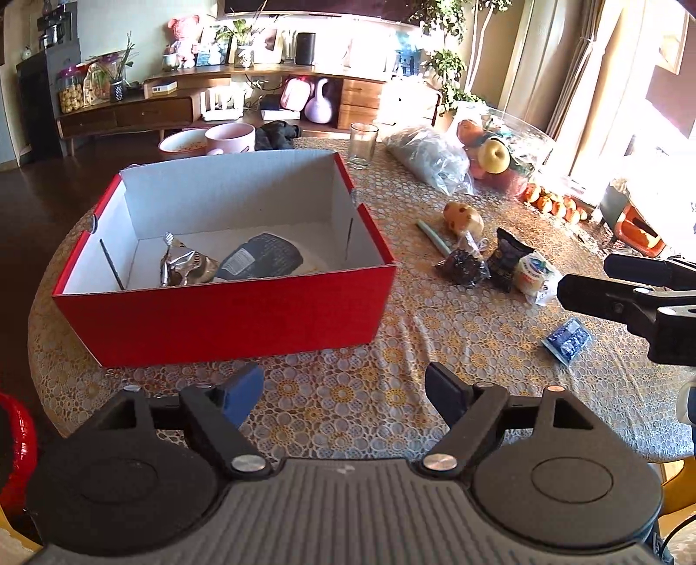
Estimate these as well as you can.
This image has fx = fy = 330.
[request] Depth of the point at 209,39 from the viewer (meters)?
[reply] 1.407 m
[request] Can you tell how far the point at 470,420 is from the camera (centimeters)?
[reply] 7.4 cm
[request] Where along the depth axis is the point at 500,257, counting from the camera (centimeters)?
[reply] 38.2 cm
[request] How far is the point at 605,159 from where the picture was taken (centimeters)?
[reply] 123.3 cm
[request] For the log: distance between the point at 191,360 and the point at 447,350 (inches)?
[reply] 10.0 in
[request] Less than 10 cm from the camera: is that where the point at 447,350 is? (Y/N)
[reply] N
